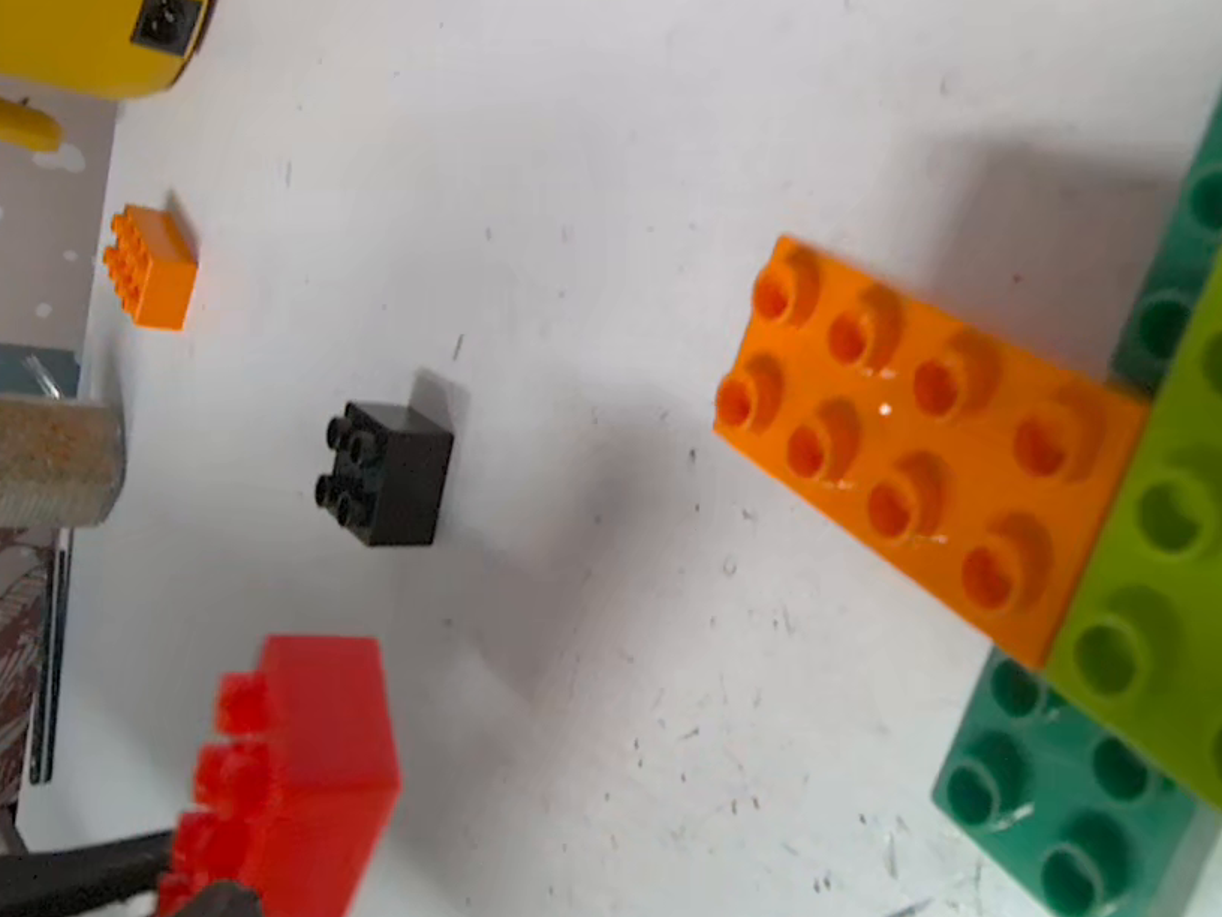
[request] Which side of the orange brick @ x=932, y=441 is the black square brick @ x=385, y=478 on in the image, left or right?
[reply] left
[request] I need to know whether the orange brick @ x=932, y=441 is too wide for fingers that open to 7 cm. Is it?
[reply] No
[request] In comparison to the black square brick @ x=385, y=478, how is the orange brick @ x=932, y=441 placed relative to the camera: closer or farther?
[reply] closer
